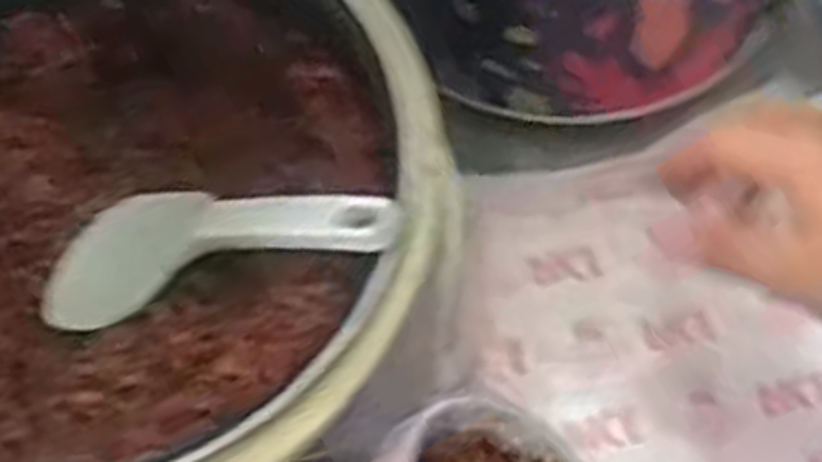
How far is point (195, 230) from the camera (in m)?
0.463
